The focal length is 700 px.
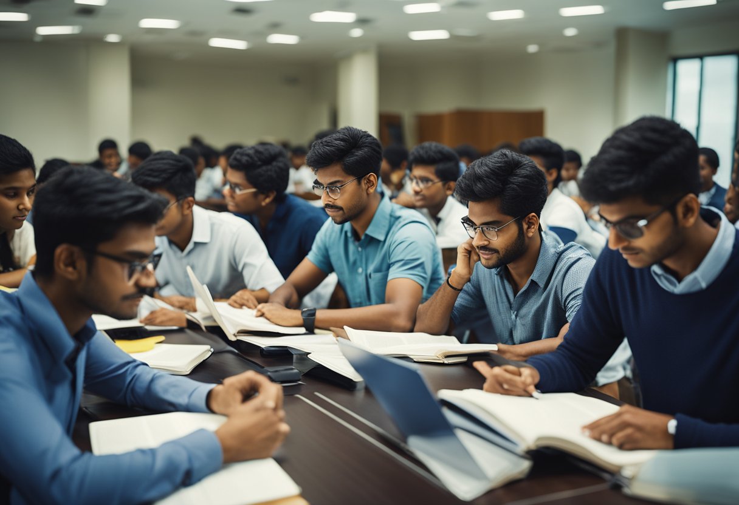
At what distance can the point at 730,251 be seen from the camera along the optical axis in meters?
1.27

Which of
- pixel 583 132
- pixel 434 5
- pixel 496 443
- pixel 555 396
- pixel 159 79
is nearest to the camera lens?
pixel 496 443

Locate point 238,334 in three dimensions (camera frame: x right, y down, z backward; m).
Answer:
(-0.39, 0.24, -2.07)

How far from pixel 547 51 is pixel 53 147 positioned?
9.32 m

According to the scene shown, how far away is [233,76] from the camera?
52.3 ft

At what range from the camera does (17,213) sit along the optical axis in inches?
93.6

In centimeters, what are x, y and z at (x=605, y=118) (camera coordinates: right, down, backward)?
(418, -238, -1234)

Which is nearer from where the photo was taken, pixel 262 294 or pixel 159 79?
pixel 262 294

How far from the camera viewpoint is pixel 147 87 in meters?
14.8

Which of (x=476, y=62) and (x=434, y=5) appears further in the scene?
(x=476, y=62)

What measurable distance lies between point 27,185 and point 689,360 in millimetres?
2093

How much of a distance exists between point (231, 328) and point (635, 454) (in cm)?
124

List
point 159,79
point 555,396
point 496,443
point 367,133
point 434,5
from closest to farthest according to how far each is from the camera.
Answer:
point 496,443, point 555,396, point 367,133, point 434,5, point 159,79

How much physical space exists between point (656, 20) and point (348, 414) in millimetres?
10333

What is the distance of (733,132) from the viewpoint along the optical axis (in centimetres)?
1031

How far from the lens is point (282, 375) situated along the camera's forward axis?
64.7 inches

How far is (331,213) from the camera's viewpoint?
8.41ft

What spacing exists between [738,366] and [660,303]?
0.58 feet

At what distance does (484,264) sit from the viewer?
2.03 meters

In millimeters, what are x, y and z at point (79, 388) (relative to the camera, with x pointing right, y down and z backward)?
(-531, 249, -1277)

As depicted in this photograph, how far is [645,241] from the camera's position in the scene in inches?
50.1

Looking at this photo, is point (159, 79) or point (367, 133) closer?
point (367, 133)

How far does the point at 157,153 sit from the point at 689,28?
10288 millimetres
